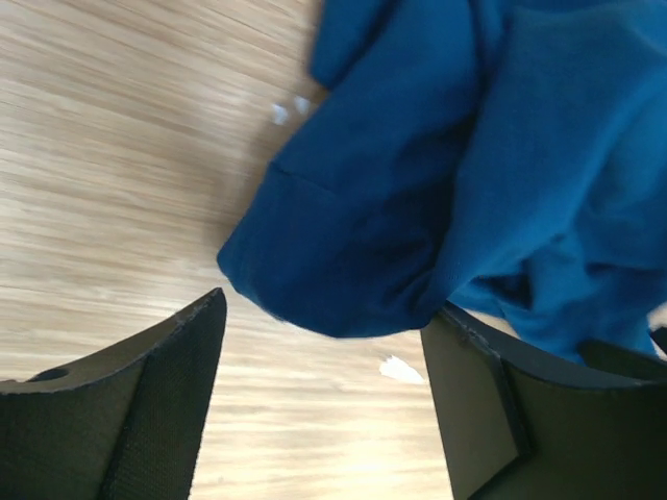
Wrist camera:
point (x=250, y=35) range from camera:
15.5 centimeters.
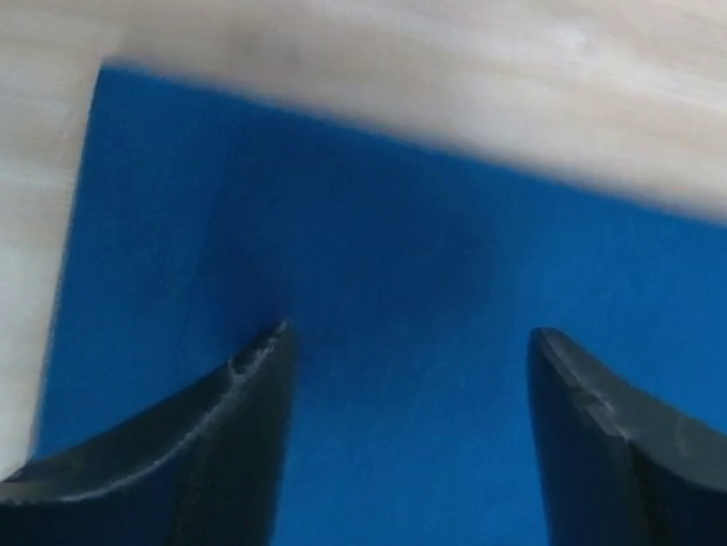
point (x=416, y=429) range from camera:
17.5 centimeters.
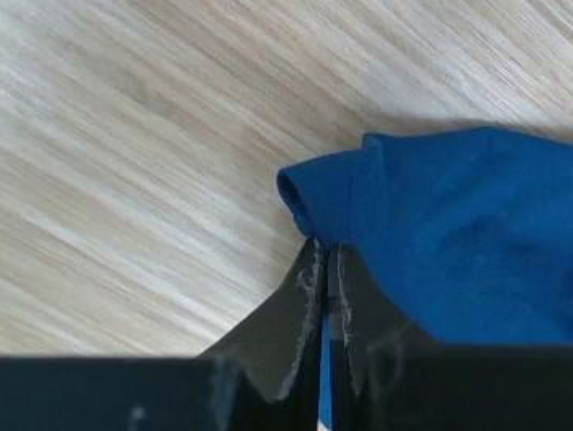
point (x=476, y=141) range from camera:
19.0 centimeters.
